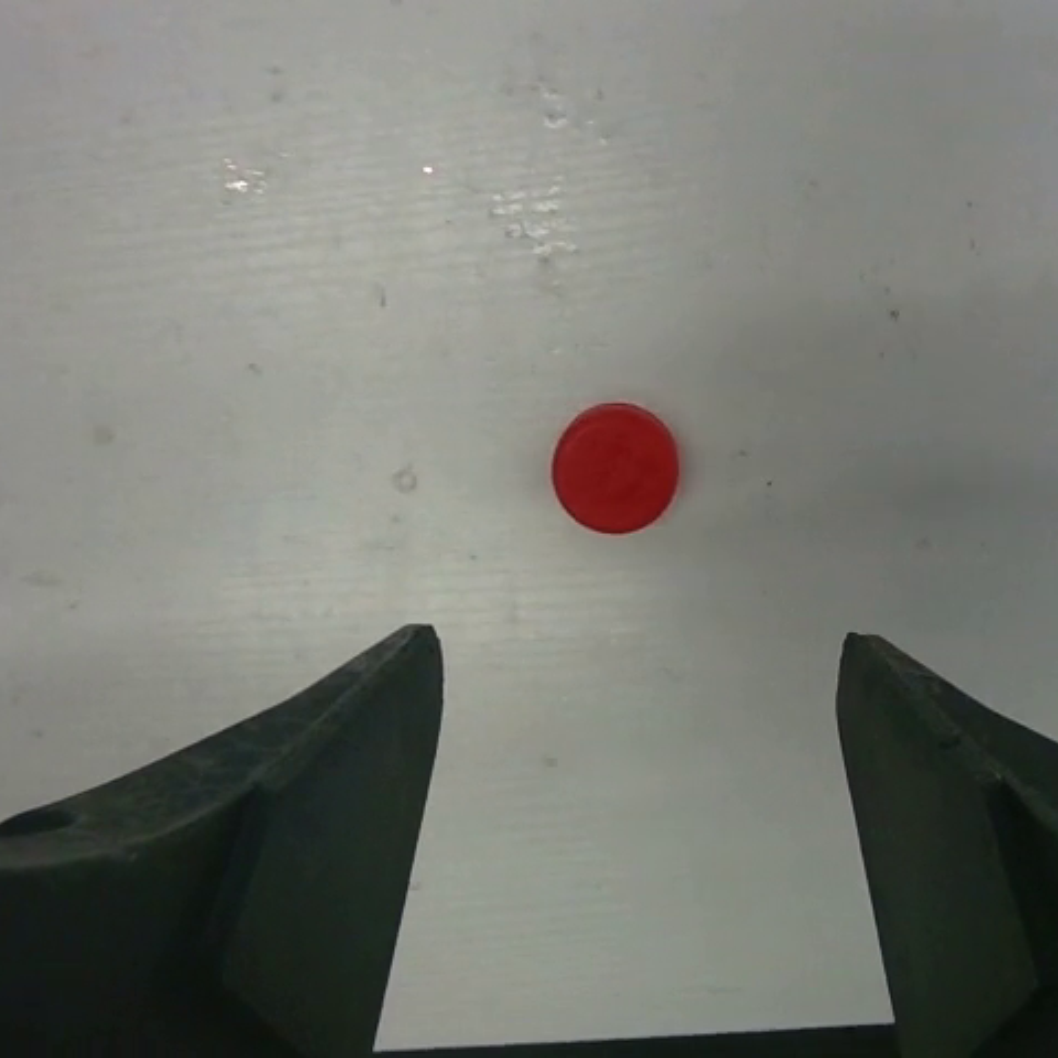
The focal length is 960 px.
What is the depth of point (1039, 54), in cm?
22.2
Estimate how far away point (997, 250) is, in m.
0.233
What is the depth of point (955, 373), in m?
0.240
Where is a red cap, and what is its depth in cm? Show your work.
Position in the image: (613, 452)
Edge pixels: (614, 404), (614, 532)
Size in pixels = 532 − 404 = 128 px
Actual size ≈ 3.2 cm
Depth = focal length × actual size / size in pixels = 960 × 3.2 / 128 = 24.0 cm
